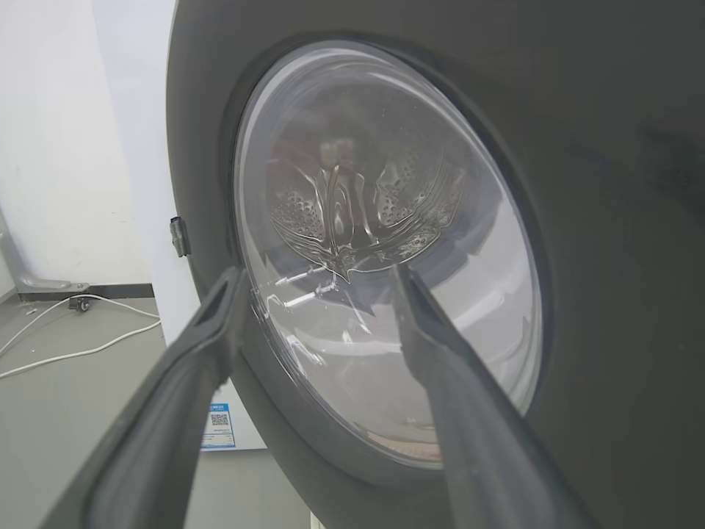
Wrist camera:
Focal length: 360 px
The depth of point [91, 200] is 0.962 metres.
The distance from the camera to point [90, 178] is 0.934 metres.
The distance between the lens and point [37, 90] is 0.815 metres.
The real-world distance between point [65, 80] and point [90, 178] is approximately 0.250 metres.
Point [30, 154] has a depth from the camera of 0.883 metres.
The picture puts point [65, 80] at a depth of 0.816 metres.
Point [1, 241] sits 0.952 metres from the camera.
Point [268, 468] sits 0.630 metres from the camera.
